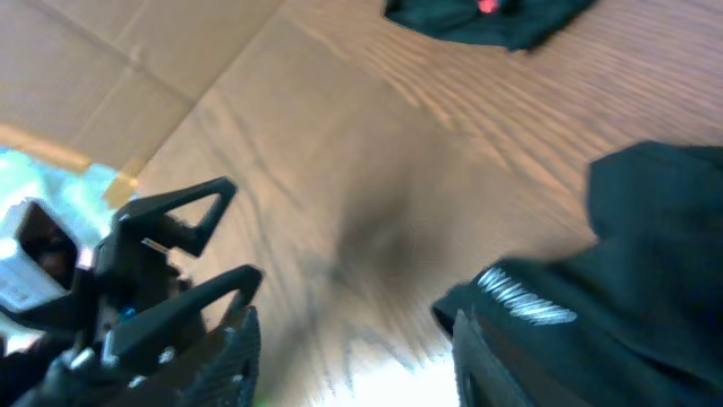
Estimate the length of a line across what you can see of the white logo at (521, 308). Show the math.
Actual size ≈ 1.9 cm
Endpoints: (517, 317), (531, 293)
Size in the image = √((531 - 517)² + (317 - 293)²) = 28 px
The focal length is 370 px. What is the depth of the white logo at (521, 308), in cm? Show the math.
Depth = focal length · actual size / size in the image = 370 · 1.9 / 28 = 25.1 cm
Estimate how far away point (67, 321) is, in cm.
20.3
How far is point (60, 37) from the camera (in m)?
0.585
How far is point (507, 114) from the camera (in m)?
0.354
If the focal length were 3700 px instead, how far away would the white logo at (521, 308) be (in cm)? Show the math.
Depth = focal length · actual size / size in the image = 3700 · 1.9 / 28 = 251.1 cm
